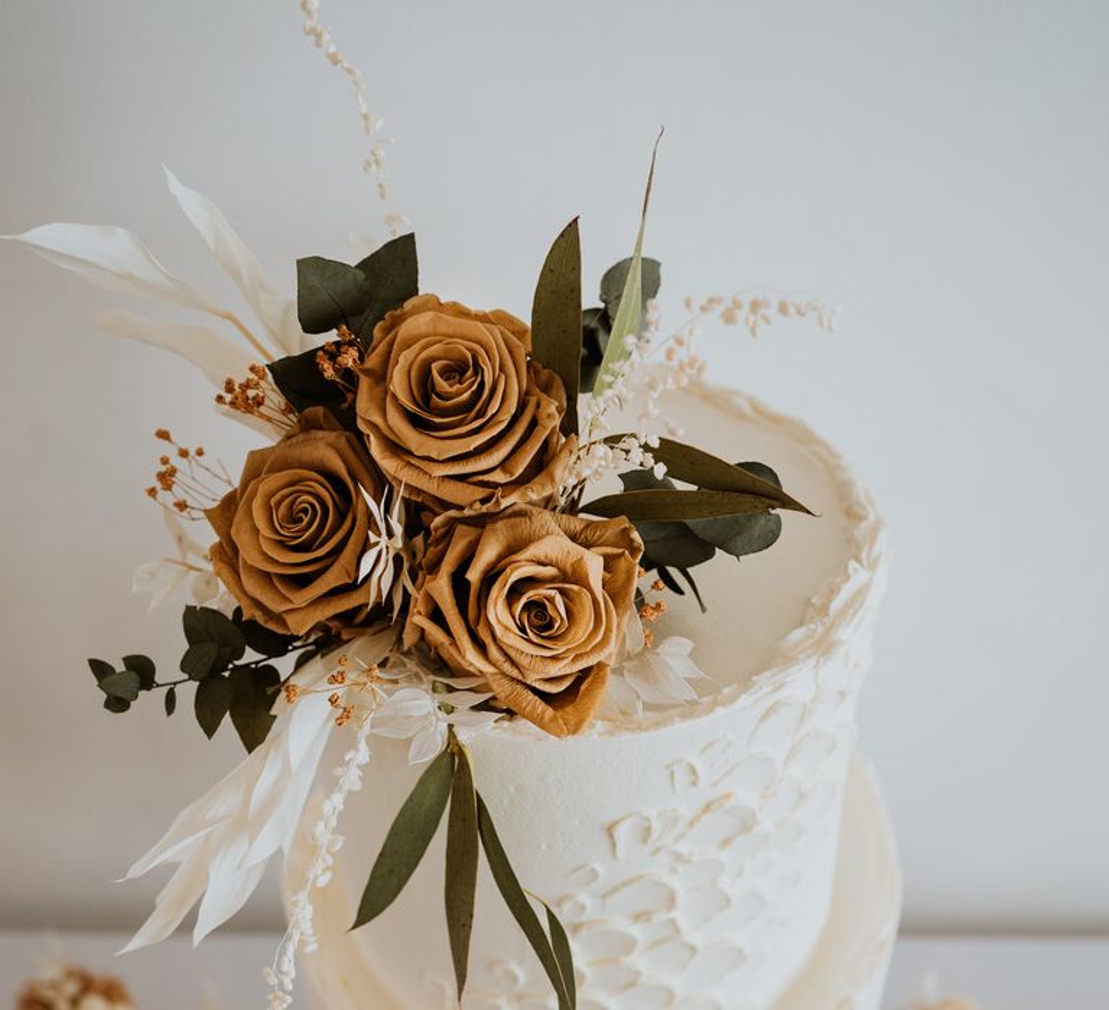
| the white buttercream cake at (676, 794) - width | 170 millimeters |
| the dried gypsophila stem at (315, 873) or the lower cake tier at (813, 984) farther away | the lower cake tier |
